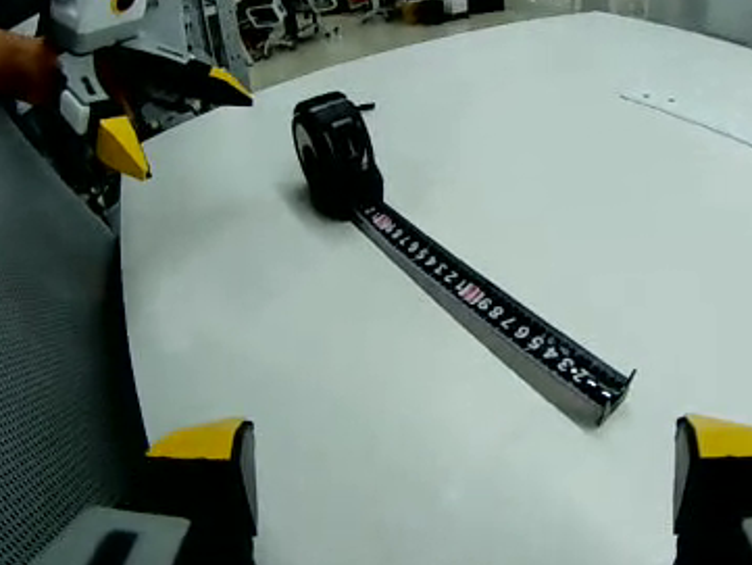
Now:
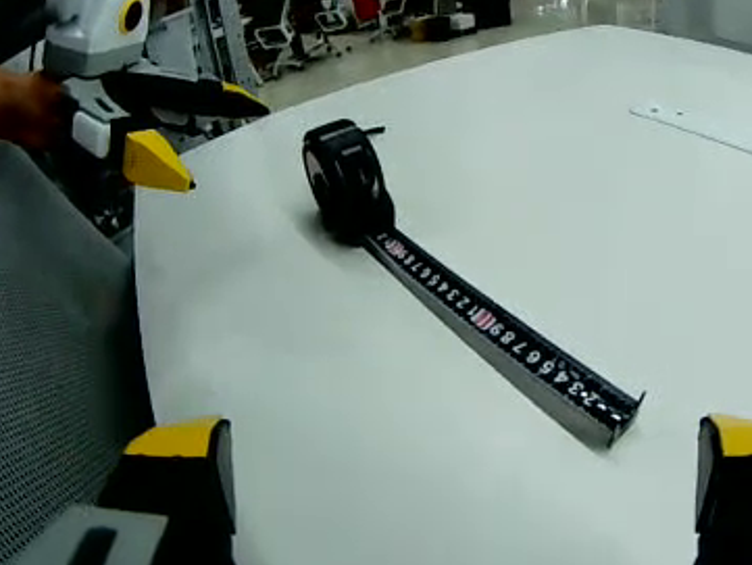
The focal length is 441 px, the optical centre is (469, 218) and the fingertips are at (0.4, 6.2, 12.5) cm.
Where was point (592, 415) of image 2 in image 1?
[582, 392]
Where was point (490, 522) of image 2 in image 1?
[477, 499]
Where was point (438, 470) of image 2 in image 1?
[424, 444]
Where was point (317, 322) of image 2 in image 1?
[303, 294]
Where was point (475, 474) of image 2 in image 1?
[462, 449]
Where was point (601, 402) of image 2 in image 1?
[591, 378]
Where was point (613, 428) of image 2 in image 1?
[603, 405]
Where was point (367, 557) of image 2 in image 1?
[354, 536]
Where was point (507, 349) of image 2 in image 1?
[495, 323]
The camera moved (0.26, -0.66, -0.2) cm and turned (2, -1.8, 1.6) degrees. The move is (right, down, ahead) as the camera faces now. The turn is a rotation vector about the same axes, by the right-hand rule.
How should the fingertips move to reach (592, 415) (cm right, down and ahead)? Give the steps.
In image 1: (582, 392)
Lens distortion: too large to triangulate
Depth by eye ≈ 18.6 cm
Right of the camera ≈ 5.7 cm
Down from the camera ≈ 9.2 cm
From the fingertips = (right, down, depth) - fingertips = (5.7, 9.2, 18.6) - (0.4, 6.2, 12.5) = (5.3, 3.0, 6.1) cm
Would closing now pinch that exact spot? no
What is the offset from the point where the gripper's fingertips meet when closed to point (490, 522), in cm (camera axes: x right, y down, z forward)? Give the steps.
In image 1: (477, 499)
Lens distortion: too large to triangulate
Depth by eye ≈ 16.0 cm
Right of the camera ≈ 0.9 cm
Down from the camera ≈ 13.3 cm
From the fingertips = (right, down, depth) - fingertips = (0.9, 13.3, 16.0) - (0.4, 6.2, 12.5) = (0.5, 7.1, 3.5) cm
Would closing now pinch that exact spot? no
